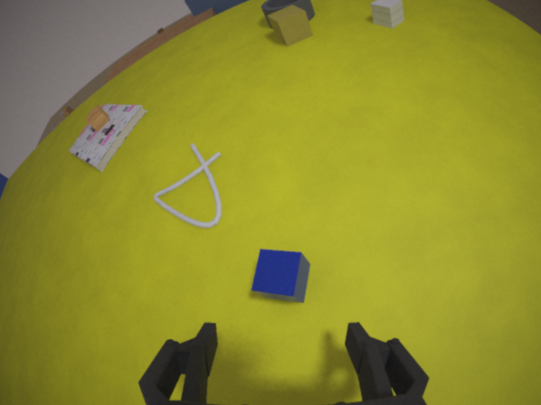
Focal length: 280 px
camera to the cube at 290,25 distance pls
401 millimetres.

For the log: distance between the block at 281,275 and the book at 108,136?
Roughly 477 millimetres in a straight line.

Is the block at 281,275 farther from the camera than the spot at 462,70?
No.

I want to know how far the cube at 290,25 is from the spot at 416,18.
Approximately 230 millimetres.

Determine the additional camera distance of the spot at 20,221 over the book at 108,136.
The spot at 20,221 sits 81 millimetres further back.

